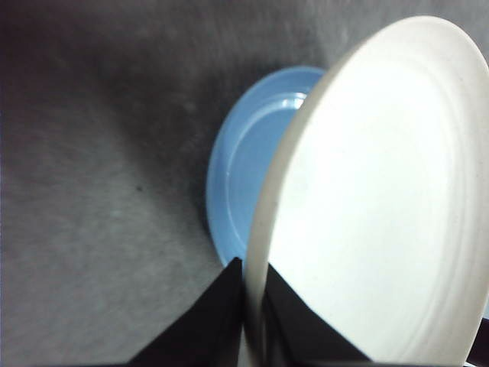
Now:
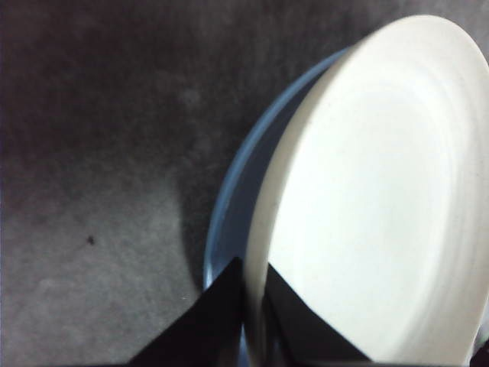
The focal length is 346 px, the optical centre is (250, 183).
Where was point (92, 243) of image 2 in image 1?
[141, 190]
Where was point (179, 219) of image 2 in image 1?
[189, 180]
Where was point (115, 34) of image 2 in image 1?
[149, 75]
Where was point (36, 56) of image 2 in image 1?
[111, 87]
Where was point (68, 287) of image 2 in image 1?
[128, 217]
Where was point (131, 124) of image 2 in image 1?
[159, 122]
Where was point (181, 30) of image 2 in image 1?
[182, 71]
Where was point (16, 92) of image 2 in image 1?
[102, 104]
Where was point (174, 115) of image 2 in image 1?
[182, 117]
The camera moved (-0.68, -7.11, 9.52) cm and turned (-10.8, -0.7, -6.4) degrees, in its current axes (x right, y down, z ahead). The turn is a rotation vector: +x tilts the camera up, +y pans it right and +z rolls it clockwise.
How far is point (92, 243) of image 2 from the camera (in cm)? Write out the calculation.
In image 1: (141, 190)
Lens distortion: small
Without the rotation = (141, 190) rotated by (10.8, 0.7, 6.4) degrees = (147, 112)
Parallax in y = 112 − 243 = -131 px
Pixels from centre = 112 − 183 = -71 px
Depth = (focal length × move down − pixels from centre × move ahead) / parallax = (346 × (-7.11) − (-71) × 9.52) / (-131) = (-2460.06 − (-675.92)) / (-131) = -1784.14 / (-131) = 13.6 cm
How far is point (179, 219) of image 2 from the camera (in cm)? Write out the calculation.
In image 1: (189, 180)
Lens distortion: small
Without the rotation = (189, 180) rotated by (10.8, 0.7, 6.4) degrees = (197, 107)
Parallax in y = 107 − 219 = -112 px
Pixels from centre = 107 − 183 = -76 px
Depth = (focal length × move down − pixels from centre × move ahead) / parallax = (346 × (-7.11) − (-76) × 9.52) / (-112) = (-2460.06 − (-723.52)) / (-112) = -1736.54 / (-112) = 15.5 cm
